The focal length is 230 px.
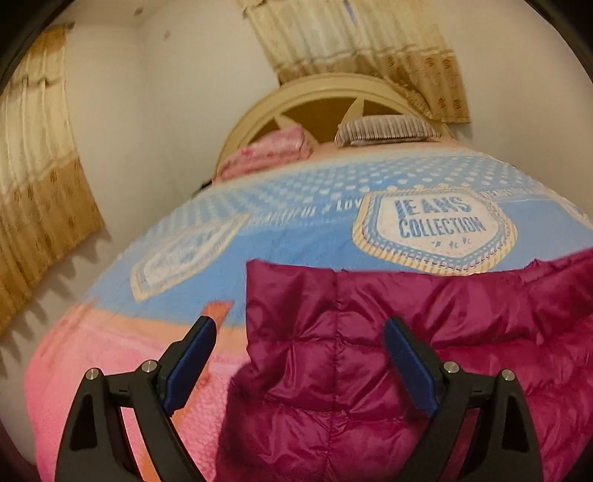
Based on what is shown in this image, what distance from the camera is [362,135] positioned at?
1135 millimetres

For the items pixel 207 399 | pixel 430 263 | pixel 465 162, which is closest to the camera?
pixel 207 399

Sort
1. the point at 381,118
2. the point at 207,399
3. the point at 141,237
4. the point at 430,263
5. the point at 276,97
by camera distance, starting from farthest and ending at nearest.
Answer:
the point at 276,97 > the point at 381,118 > the point at 141,237 > the point at 430,263 > the point at 207,399

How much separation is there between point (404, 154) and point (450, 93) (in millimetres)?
955

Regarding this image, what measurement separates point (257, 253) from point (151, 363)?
1.119ft

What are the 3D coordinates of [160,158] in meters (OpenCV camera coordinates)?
(-1.243, -0.881, 1.696)

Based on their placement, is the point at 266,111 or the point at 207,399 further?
the point at 266,111

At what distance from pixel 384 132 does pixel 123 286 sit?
135.8cm

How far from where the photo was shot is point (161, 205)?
5.701ft

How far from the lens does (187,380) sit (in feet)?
0.23

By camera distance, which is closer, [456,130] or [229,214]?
[229,214]

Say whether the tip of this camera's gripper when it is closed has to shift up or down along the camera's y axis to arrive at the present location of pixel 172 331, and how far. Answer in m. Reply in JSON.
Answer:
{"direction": "down", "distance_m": 0.074}

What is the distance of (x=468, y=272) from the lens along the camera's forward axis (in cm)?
23.6

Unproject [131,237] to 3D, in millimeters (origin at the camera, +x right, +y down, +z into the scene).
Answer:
(-1267, -142, 1421)

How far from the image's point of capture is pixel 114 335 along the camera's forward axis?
0.978ft

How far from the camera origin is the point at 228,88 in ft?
4.56

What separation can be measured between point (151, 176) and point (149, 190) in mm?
130

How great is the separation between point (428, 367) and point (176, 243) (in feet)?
2.13

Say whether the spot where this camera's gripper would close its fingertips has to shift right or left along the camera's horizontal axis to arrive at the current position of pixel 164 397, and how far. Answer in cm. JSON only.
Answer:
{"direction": "left", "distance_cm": 4.2}

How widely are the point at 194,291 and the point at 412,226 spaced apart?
0.38 m

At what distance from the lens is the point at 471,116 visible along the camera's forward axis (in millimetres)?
1113

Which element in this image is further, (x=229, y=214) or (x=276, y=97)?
(x=276, y=97)

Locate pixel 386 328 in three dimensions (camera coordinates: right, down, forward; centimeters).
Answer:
(4.2, 3.4, 9.9)

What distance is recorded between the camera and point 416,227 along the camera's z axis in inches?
13.64

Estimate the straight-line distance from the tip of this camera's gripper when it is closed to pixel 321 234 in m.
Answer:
0.29

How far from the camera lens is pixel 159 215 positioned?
1721mm

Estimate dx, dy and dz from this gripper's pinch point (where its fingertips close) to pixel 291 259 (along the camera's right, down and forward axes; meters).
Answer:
(-0.009, -0.029, 0.228)
